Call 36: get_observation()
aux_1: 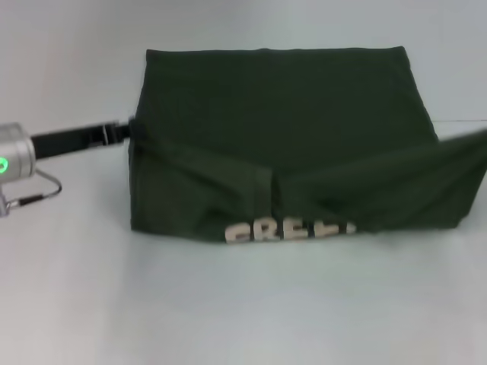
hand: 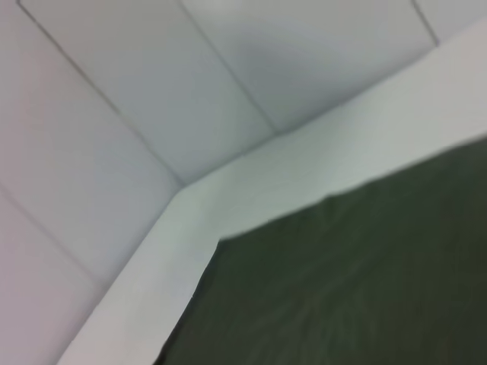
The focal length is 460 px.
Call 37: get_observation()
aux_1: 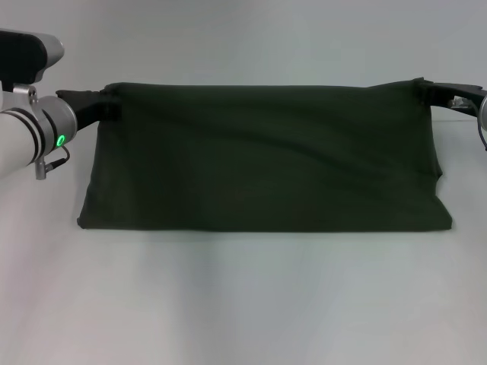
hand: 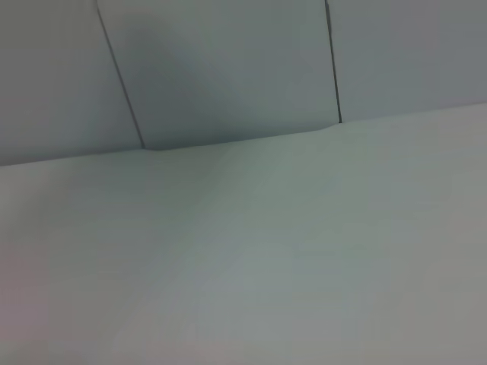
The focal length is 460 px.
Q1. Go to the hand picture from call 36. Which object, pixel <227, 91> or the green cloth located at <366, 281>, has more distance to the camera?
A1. pixel <227, 91>

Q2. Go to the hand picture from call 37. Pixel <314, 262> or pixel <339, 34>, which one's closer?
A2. pixel <314, 262>

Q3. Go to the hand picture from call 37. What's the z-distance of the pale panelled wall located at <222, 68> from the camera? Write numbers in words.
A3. eighty-one centimetres

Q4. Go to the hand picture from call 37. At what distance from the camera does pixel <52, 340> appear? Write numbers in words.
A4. forty-six centimetres

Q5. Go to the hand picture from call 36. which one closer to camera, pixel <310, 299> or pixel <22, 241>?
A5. pixel <310, 299>

